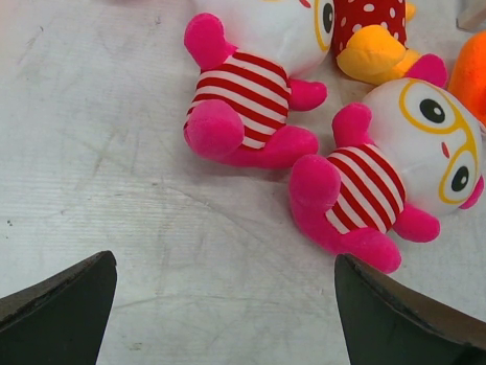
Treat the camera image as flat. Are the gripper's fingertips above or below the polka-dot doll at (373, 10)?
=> below
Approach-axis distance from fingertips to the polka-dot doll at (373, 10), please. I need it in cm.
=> 25.5 cm
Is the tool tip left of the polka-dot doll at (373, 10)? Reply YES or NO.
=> YES
